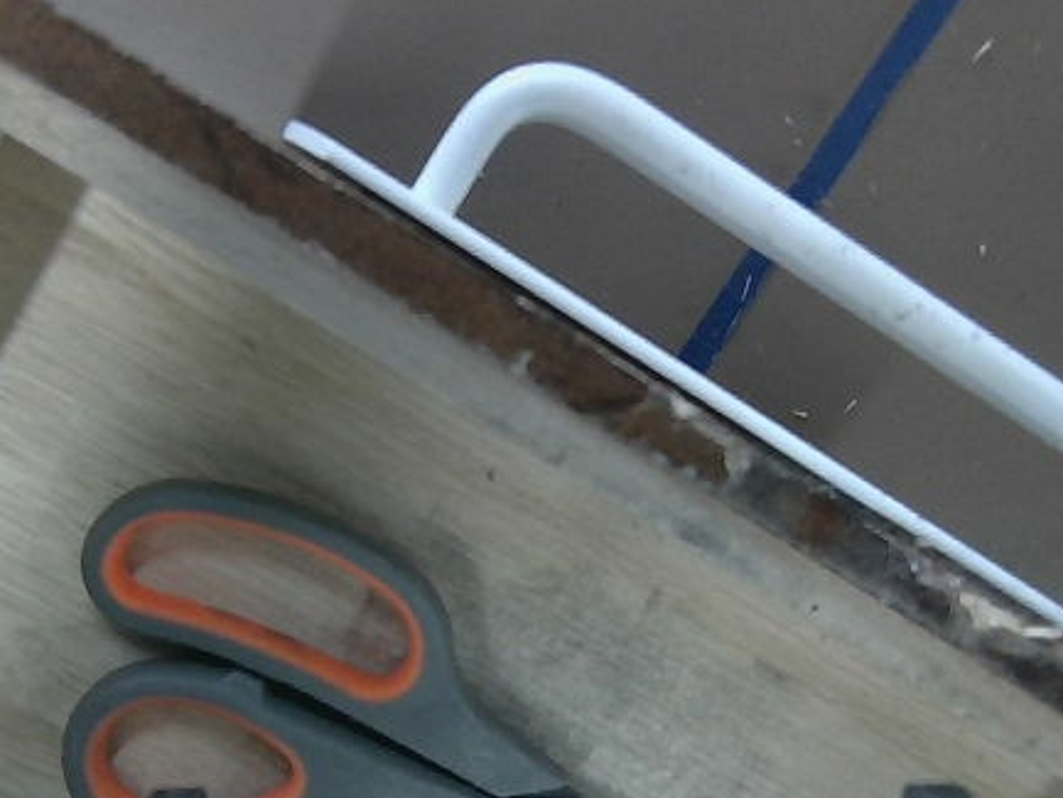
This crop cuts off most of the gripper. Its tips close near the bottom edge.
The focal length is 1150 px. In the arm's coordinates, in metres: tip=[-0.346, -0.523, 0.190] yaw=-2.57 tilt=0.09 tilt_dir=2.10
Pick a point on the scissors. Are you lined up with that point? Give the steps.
Scissors: pixel (317, 642)
Where the gripper would land: (536, 597)
Gap right in the picture ≈ -0.045 m
Gap up in the picture ≈ -0.008 m
Picture right, in the arm's axes = (cos(yaw), sin(yaw)) = (cos(-2.57), sin(-2.57)) = (-0.841, -0.541)
Picture up, in the arm's axes = (-sin(yaw), cos(yaw)) = (0.541, -0.841)
Move = gap right × picture right + gap up × picture up = -0.045 × (-0.841, -0.541) + (-0.008) × (0.541, -0.841) = (0.034, 0.031) m
Goal = tip + move = (-0.346, -0.523) + (0.034, 0.031) = (-0.312, -0.492) m
Length of the move = √(0.034² + 0.031²) = 0.046 m
Lined up (within 0.02 m)? 0.046 ≥ 0.02, so no
